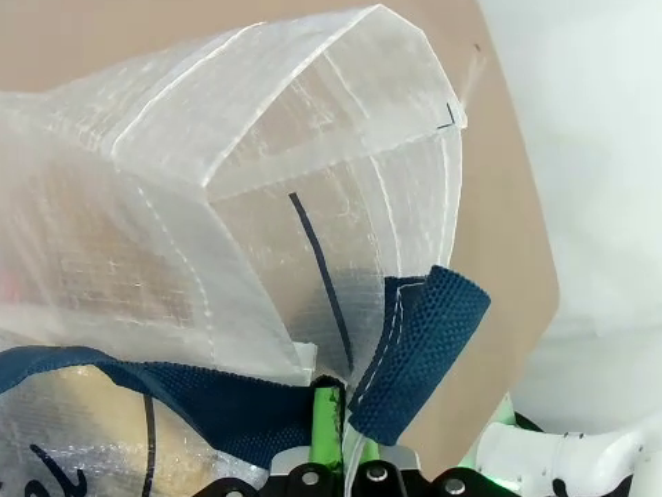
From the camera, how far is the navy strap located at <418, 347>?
Roughly 13.8 cm

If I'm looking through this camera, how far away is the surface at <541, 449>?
Roughly 65.2 cm

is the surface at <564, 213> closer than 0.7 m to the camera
No

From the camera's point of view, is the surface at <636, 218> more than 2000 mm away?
No

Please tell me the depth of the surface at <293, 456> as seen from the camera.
Roughly 12.1 cm

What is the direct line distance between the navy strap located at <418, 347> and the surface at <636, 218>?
Roughly 117.7 cm

